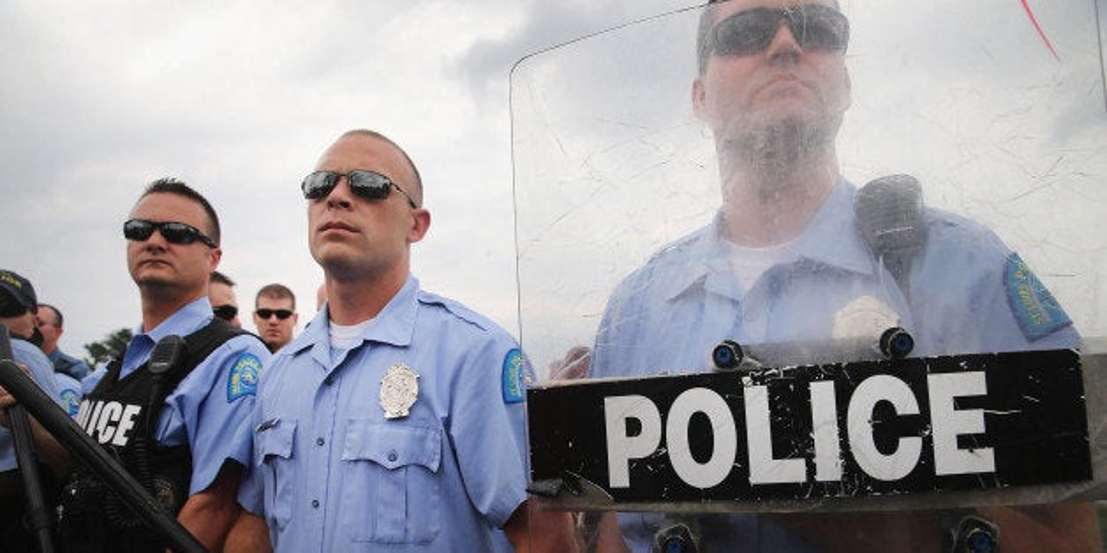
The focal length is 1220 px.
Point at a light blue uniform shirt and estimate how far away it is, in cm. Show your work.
Location: (824, 294)
Opposite edges: (605, 312), (1042, 287)
Apparent size = sqrt((1042 - 605)^2 + (312 - 287)^2) = 438 px
Actual size: about 44.4 cm
Depth = focal length * actual size / apparent size = 1220 * 44.4 / 438 = 123.7 cm
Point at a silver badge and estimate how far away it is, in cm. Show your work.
Location: (864, 319)
Opposite edges: (832, 328), (896, 312)
Apparent size = sqrt((896 - 832)^2 + (328 - 312)^2) = 66 px
Actual size: about 6.5 cm
Depth = focal length * actual size / apparent size = 1220 * 6.5 / 66 = 120.2 cm
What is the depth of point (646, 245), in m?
1.306
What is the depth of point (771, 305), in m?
1.249
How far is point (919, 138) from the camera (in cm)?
121.3
